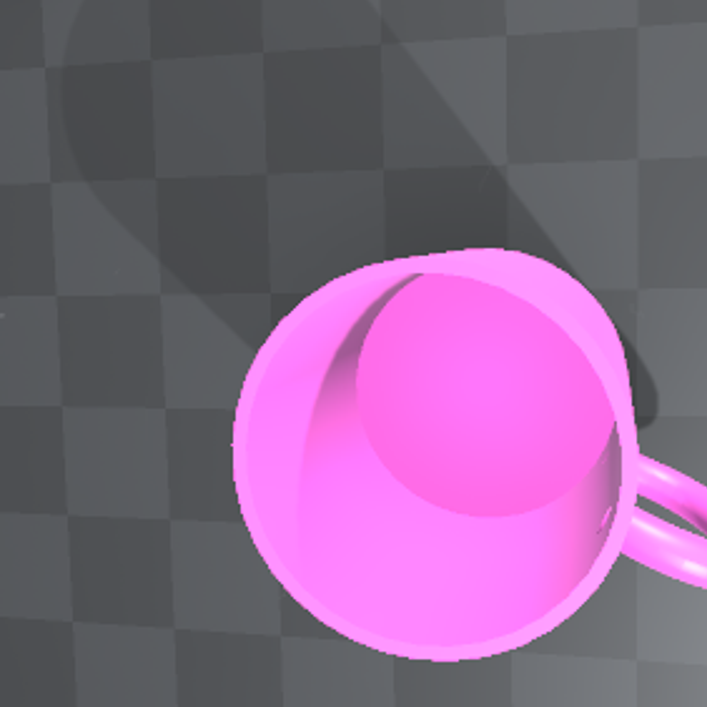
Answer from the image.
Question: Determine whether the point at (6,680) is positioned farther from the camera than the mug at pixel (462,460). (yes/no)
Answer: yes

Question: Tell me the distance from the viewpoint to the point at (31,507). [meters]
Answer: 0.360 meters.

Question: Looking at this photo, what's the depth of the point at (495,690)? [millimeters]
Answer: The depth is 330 millimeters.

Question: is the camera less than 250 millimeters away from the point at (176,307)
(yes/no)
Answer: no

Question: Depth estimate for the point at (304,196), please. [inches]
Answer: Close to 12.9 inches.

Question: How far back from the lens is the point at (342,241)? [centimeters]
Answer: The depth is 32.5 centimeters.

